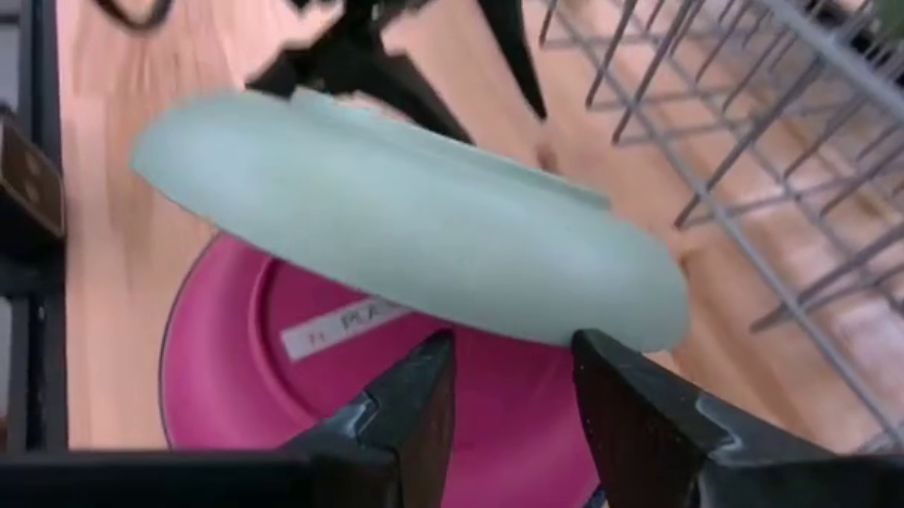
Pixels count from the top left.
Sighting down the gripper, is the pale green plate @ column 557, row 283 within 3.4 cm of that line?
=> yep
